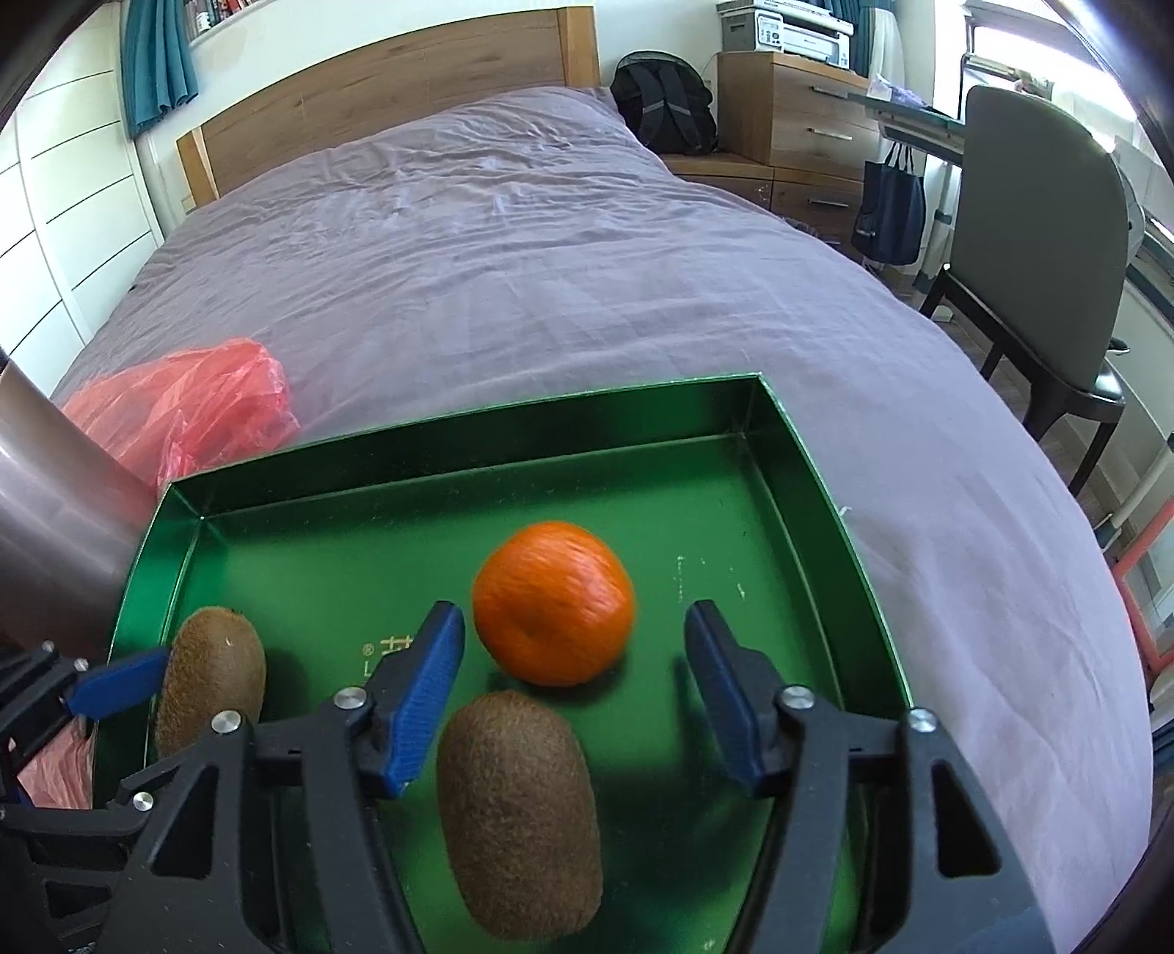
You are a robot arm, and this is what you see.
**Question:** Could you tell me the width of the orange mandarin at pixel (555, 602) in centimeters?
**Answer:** 4.5cm

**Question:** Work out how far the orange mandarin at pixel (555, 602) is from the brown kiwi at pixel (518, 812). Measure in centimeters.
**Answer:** 5.4cm

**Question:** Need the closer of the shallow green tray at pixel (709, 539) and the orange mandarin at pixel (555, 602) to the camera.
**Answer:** the orange mandarin

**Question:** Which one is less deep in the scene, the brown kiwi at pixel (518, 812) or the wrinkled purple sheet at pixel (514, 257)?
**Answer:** the brown kiwi

